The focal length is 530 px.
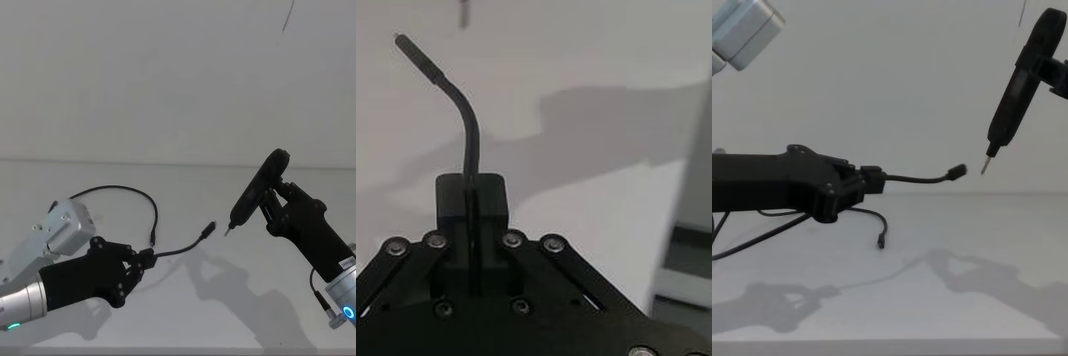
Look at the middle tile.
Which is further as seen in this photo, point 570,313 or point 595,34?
point 595,34

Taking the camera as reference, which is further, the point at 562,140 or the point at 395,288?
the point at 562,140

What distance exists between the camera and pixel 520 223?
0.334 metres

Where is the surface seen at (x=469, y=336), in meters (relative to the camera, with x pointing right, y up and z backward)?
(-0.014, -0.034, -0.113)

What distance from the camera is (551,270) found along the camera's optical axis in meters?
0.145

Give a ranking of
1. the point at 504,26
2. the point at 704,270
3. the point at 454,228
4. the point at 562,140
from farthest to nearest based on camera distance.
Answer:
1. the point at 704,270
2. the point at 504,26
3. the point at 562,140
4. the point at 454,228

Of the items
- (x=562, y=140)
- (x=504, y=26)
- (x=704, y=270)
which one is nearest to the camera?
(x=562, y=140)

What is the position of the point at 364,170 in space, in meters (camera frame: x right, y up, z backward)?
(-0.128, 0.006, -0.387)

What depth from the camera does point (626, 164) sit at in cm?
35.5

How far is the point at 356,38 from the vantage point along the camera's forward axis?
0.538 m

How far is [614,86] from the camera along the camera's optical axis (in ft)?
1.354

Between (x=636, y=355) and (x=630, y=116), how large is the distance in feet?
0.956

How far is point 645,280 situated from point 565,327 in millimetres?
188

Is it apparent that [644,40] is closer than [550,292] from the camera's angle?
No

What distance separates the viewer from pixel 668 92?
398 mm

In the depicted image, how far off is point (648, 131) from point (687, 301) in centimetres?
82.4

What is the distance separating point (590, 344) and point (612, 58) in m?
0.355

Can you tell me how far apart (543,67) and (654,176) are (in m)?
0.151

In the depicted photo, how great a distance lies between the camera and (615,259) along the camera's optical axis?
0.306 m

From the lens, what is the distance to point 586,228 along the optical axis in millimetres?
324

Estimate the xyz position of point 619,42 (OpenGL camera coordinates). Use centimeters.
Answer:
(7.1, 11.4, -45.3)

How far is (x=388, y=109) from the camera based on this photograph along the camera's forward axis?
1.437 feet

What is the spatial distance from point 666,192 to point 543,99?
129 millimetres
